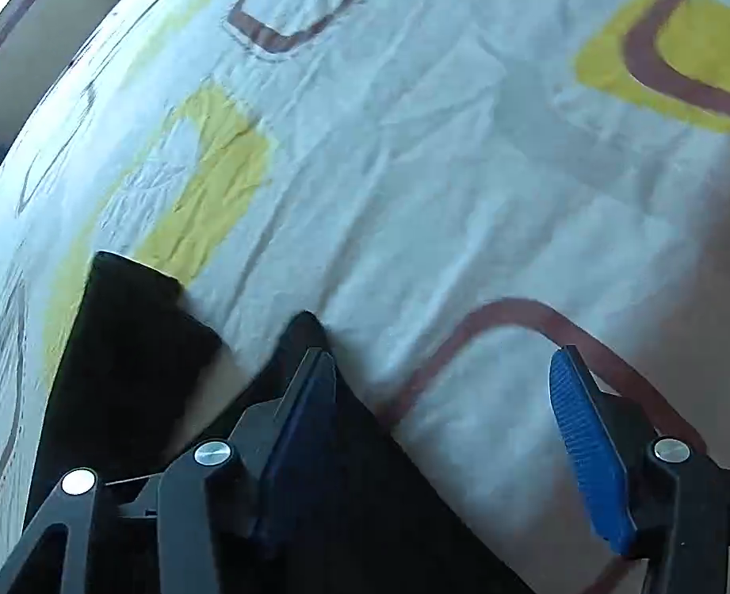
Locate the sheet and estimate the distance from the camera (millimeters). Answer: (x=479, y=197), 170 millimeters
